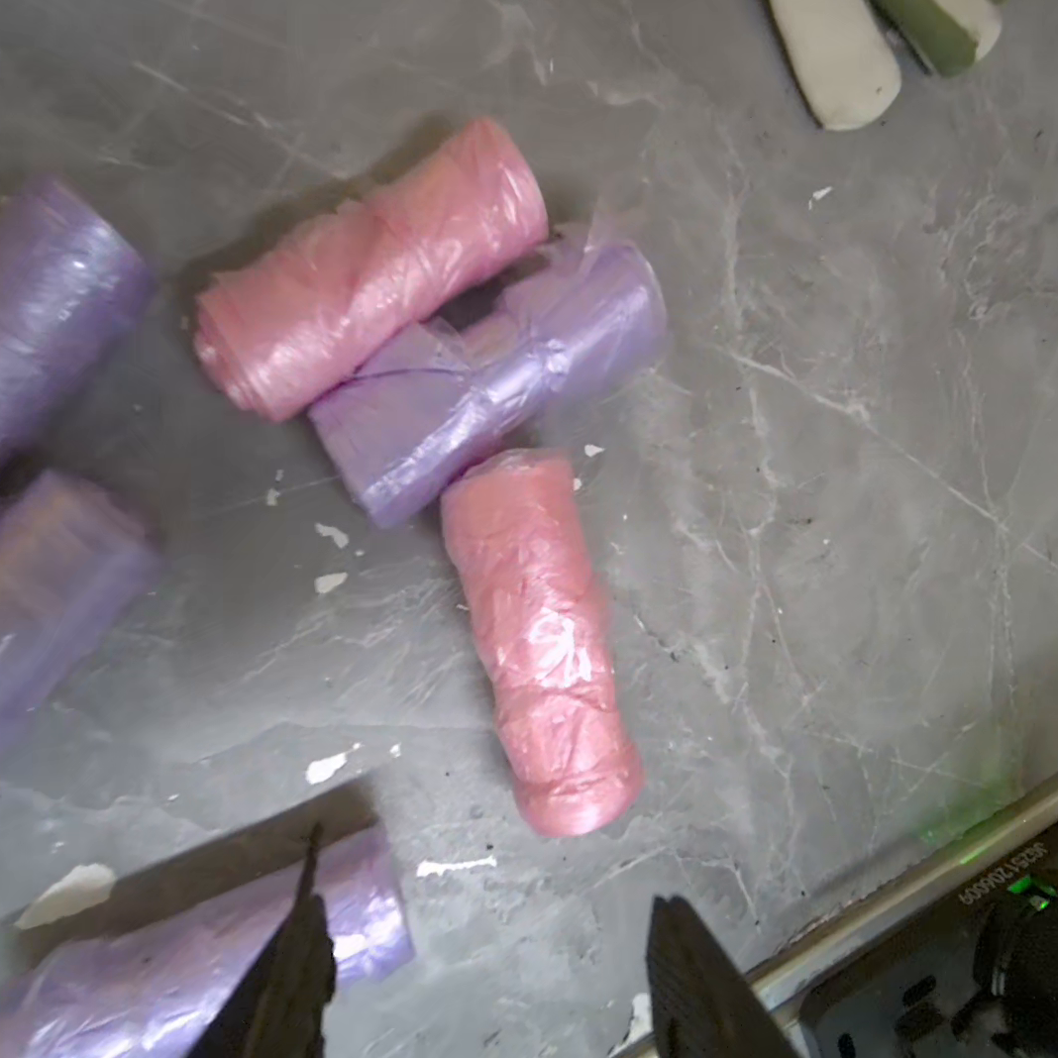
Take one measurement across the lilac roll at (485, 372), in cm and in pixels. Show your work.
Real size ≈ 10.5 cm
Endpoints: (336, 471), (650, 265)
Apparent size = √((650 - 336)² + (471 - 265)²) = 376 px
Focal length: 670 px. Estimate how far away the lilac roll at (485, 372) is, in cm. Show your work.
Distance from the camera = focal length · real size / apparent size = 670 · 10.5 / 376 = 18.7 cm
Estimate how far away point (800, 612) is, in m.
0.245
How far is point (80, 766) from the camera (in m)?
0.190
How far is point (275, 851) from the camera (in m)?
0.203
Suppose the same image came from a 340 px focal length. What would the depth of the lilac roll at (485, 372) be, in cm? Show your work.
Distance from the camera = focal length · real size / apparent size = 340 · 10.5 / 376 = 9.5 cm
